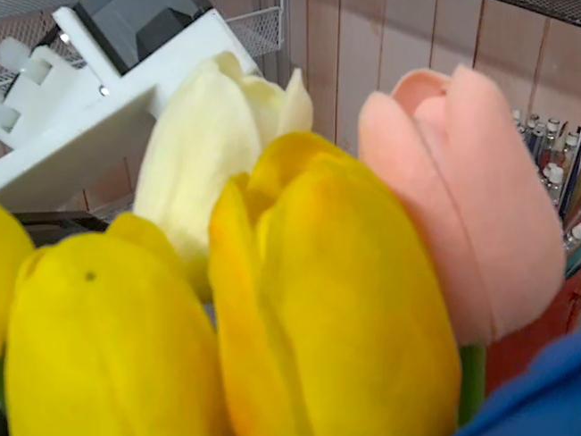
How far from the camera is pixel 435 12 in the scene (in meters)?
0.591

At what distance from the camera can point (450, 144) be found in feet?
0.270

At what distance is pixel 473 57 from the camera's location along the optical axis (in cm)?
57.2

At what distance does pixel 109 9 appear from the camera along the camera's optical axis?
167 millimetres

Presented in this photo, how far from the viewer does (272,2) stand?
0.677 m

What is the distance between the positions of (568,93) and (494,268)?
19.07 inches

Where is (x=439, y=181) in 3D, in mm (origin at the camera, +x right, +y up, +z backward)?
(21, 5, -82)

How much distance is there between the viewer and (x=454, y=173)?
0.082m

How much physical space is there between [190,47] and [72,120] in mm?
37

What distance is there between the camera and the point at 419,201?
82 mm

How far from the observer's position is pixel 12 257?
0.323 ft

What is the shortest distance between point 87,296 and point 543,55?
0.516 metres

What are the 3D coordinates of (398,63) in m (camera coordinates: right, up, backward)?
(0.122, 0.162, -0.652)

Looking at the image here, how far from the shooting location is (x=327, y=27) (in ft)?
2.368

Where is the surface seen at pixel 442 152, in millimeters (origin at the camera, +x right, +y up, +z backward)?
(22, 9, -82)
